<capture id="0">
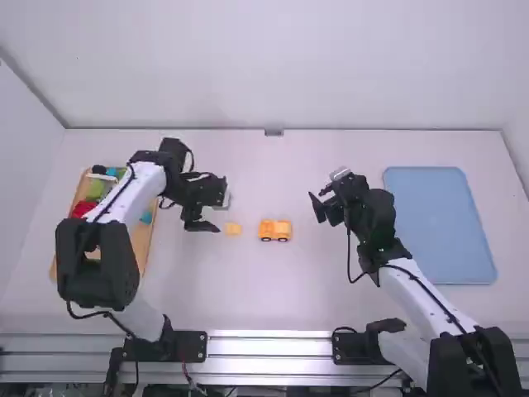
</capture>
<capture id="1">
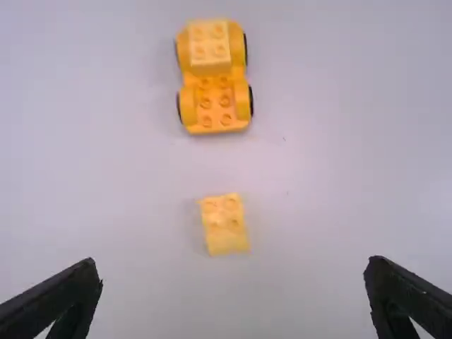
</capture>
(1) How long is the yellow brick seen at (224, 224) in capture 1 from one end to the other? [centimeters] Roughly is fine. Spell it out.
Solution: five centimetres
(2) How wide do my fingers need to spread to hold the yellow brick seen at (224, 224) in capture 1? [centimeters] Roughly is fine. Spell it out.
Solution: three centimetres
